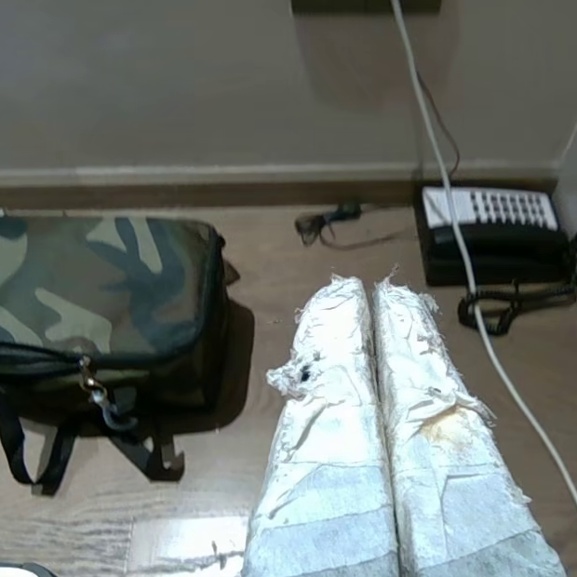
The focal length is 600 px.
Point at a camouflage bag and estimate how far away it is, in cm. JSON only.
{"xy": [73, 315], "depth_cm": 65.8}
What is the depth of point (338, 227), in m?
0.951
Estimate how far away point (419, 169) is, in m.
0.920
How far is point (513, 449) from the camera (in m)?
0.775
